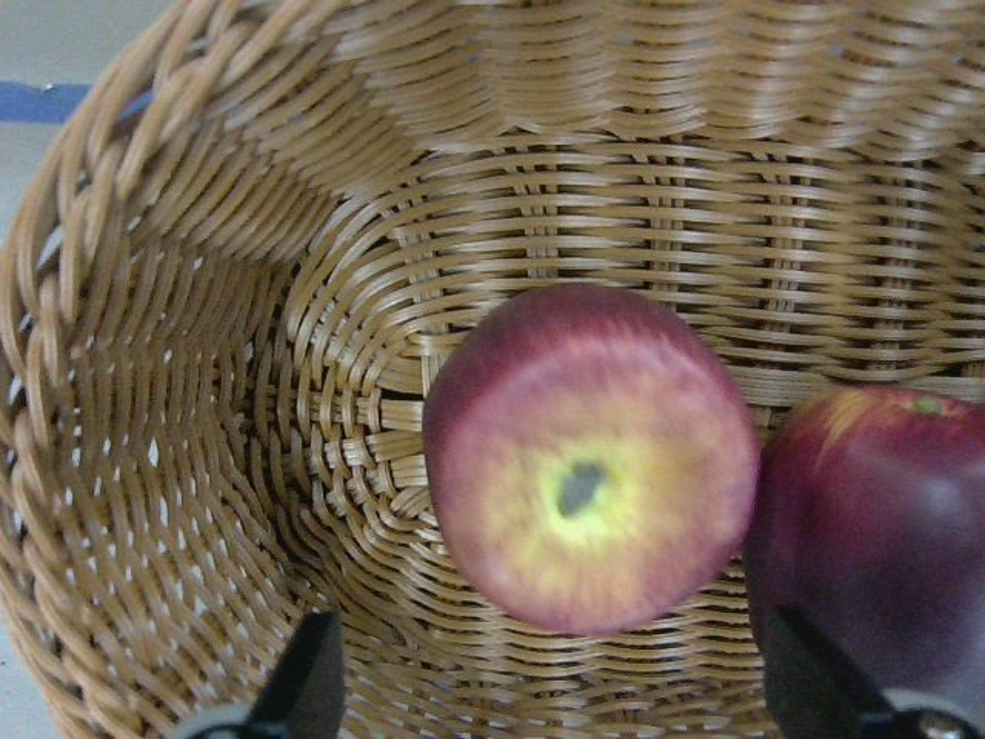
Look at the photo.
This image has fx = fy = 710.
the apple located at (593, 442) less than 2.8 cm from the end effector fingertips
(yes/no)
no
